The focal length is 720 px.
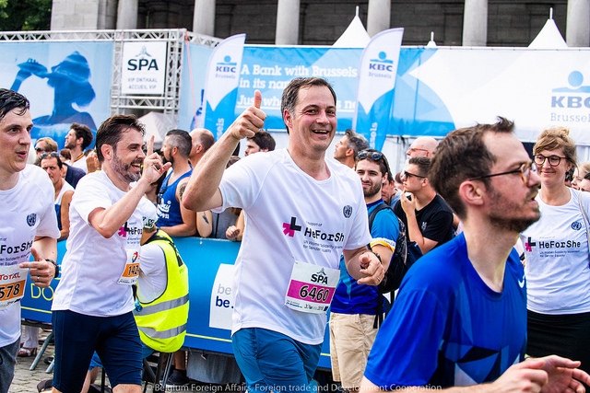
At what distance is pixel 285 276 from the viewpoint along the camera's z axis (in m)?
3.71

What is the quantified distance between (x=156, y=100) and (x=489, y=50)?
9442 mm

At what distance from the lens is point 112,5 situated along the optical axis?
33.9 metres

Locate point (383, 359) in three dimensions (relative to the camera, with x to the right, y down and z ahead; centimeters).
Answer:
(28, 52, 230)

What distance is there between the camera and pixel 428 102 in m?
16.8

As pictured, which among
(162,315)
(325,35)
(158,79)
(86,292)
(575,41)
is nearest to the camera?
(86,292)

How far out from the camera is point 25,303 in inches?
323

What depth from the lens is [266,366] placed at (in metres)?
3.58

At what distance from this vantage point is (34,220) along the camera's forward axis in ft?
14.2

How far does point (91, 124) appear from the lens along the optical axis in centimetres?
2206

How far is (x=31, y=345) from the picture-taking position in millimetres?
8438

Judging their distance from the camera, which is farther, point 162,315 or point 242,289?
point 162,315

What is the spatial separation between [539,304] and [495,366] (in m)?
3.00

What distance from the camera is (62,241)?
26.3 feet

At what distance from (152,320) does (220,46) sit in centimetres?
1184

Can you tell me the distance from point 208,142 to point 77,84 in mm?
15026

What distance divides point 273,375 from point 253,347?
17 centimetres

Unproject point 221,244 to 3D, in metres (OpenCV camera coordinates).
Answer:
(-0.72, 0.47, 7.11)

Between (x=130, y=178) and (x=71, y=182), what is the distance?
454cm

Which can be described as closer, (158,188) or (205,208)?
(205,208)

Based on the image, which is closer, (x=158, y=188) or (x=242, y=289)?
(x=242, y=289)

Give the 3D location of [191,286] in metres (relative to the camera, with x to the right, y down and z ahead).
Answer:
(-1.04, 0.90, 7.19)

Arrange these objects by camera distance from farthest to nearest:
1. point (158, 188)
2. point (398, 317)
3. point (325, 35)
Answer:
1. point (325, 35)
2. point (158, 188)
3. point (398, 317)
